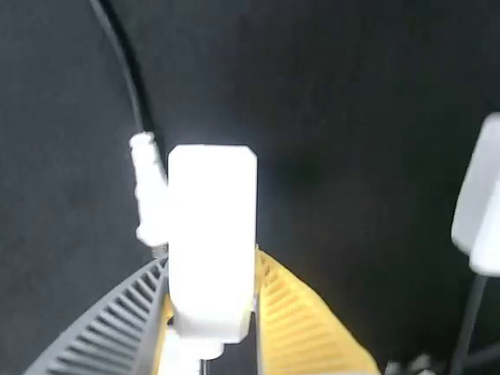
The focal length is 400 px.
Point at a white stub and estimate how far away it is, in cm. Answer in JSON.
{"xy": [145, 179], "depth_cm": 13.3}
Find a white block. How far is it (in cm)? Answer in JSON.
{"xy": [213, 219], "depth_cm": 10.4}
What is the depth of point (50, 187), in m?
0.148
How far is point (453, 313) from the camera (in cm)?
16.5
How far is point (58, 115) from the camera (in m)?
0.137
